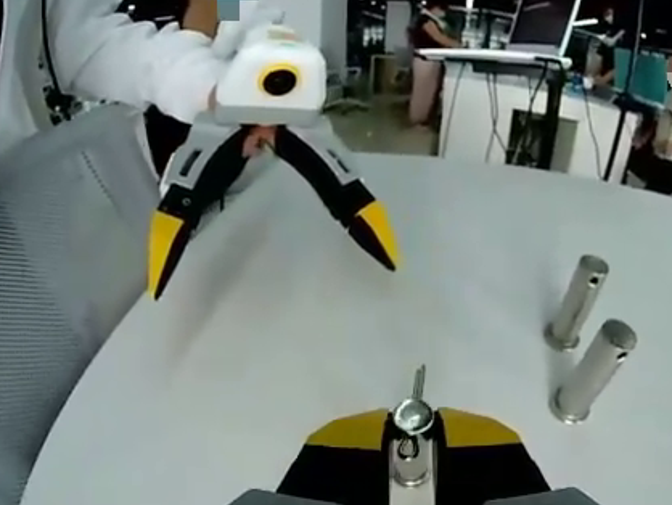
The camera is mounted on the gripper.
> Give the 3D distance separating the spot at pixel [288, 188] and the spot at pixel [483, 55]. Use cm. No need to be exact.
Around 37 centimetres.
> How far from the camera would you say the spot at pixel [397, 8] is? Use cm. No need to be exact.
Around 395 centimetres.
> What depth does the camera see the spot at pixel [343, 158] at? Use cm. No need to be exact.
Around 25 centimetres.
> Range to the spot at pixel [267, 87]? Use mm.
Around 197 millimetres.
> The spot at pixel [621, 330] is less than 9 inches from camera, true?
Yep.
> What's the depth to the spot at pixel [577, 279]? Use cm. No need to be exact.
Around 16 centimetres.
